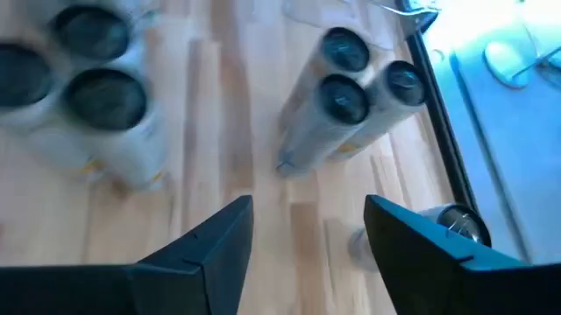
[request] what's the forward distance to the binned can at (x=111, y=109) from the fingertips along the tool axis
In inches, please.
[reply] That'd be 3.8 inches.
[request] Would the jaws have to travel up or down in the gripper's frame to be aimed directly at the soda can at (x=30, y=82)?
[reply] Move the gripper up.
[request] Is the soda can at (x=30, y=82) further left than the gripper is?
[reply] Yep.
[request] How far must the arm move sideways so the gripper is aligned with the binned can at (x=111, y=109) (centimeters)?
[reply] 13.0 centimeters left, more or less.
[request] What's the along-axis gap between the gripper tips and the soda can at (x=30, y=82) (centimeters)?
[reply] 9.5 centimeters or so.
